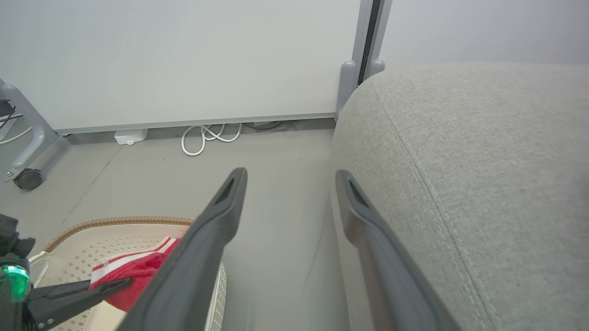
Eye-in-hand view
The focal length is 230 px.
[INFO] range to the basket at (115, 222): 36.6 centimeters
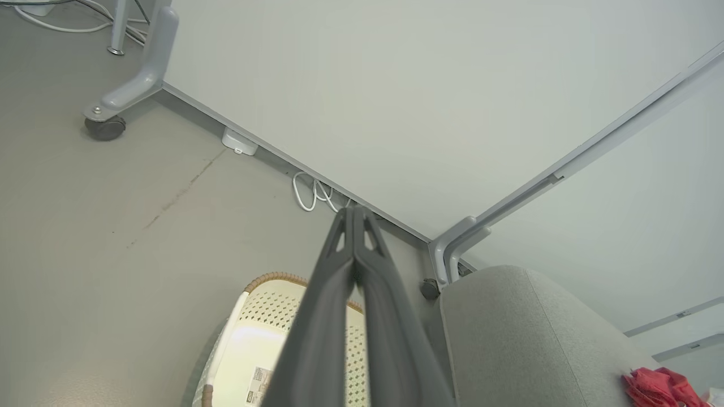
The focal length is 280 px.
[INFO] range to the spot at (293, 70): 62.1 centimeters
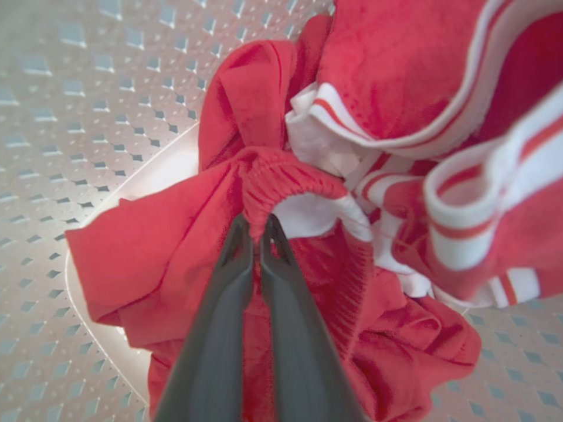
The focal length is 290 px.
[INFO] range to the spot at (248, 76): 11.8 centimeters
